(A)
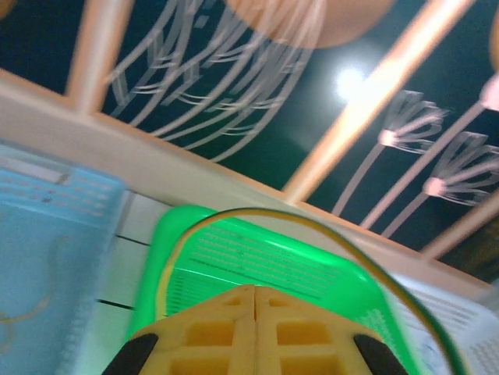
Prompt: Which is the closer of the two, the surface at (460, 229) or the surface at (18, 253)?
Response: the surface at (18, 253)

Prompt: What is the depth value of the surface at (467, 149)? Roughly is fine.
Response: approximately 495mm

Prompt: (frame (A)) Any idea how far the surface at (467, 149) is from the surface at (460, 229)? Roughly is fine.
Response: approximately 193mm

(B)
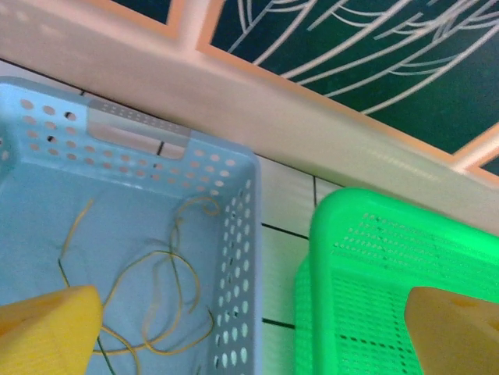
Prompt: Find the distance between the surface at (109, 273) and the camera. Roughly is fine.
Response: approximately 247mm

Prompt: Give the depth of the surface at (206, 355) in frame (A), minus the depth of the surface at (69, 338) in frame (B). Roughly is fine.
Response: -21mm

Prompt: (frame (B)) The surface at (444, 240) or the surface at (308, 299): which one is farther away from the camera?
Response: the surface at (444, 240)

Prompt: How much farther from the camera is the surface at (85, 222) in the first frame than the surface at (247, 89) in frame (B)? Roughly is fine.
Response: 81mm

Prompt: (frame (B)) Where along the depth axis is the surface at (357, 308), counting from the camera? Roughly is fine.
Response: approximately 324mm

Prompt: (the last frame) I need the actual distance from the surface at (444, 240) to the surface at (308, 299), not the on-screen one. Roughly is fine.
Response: approximately 192mm

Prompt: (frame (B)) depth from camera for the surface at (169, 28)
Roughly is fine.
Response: approximately 283mm

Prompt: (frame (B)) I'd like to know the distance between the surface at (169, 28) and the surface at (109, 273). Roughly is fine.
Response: approximately 222mm

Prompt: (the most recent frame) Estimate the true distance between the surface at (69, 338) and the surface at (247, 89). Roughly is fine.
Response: approximately 287mm

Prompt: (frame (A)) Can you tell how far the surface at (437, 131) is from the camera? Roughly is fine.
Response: approximately 473mm

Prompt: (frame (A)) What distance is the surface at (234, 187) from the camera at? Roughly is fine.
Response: approximately 514mm

